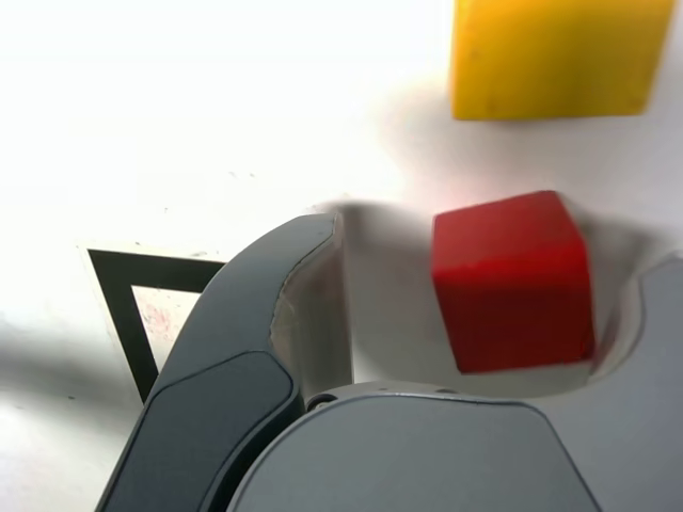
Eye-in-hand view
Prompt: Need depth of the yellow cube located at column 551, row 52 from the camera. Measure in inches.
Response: 3.4 inches

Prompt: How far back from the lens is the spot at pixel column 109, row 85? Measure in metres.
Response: 0.151 metres

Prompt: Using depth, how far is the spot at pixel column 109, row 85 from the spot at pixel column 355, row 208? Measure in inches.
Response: 4.0 inches

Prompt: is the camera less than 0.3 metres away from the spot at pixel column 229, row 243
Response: Yep

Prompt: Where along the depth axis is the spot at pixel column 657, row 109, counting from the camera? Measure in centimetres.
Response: 11.9 centimetres

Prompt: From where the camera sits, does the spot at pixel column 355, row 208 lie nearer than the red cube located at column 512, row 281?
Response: Nope

